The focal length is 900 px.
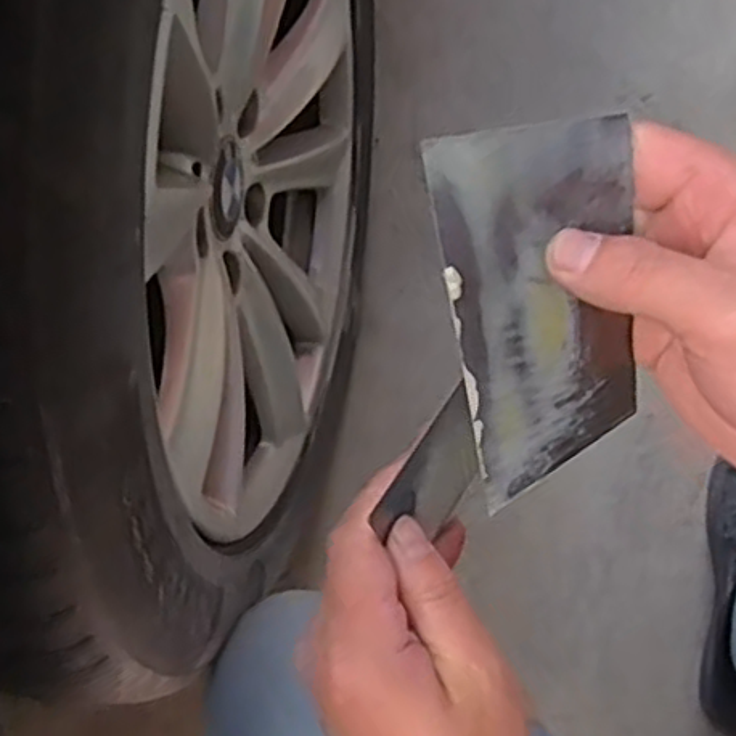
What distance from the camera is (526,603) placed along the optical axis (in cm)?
85.0

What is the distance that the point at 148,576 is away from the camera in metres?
0.430

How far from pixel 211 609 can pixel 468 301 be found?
321 mm

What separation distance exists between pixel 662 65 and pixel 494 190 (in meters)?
0.812

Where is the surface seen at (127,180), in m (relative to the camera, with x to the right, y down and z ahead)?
(-0.094, -0.073, 0.359)

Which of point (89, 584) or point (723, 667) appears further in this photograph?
point (723, 667)

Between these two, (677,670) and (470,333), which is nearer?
(470,333)

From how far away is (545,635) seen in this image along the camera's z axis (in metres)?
0.842

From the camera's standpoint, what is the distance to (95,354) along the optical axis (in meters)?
0.351

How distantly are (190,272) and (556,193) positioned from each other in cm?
32.0

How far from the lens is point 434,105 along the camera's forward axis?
0.944 meters

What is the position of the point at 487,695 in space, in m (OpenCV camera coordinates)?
(0.041, 0.111, 0.302)

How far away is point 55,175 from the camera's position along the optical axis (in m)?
0.322

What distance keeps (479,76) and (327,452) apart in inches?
17.00

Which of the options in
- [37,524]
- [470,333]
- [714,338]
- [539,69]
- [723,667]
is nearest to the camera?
[714,338]

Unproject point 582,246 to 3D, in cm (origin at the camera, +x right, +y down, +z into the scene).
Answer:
(6.7, -3.7, 28.1)

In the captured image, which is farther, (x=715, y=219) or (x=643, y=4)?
(x=643, y=4)

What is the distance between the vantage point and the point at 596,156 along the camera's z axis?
0.921ft

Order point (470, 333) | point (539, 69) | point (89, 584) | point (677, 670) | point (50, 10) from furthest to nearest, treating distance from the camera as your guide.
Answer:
point (539, 69), point (677, 670), point (89, 584), point (50, 10), point (470, 333)

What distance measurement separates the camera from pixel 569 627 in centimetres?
85.0

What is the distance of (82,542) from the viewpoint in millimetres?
378

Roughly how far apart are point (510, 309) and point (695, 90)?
0.789m

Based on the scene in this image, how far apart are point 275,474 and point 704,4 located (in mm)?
711
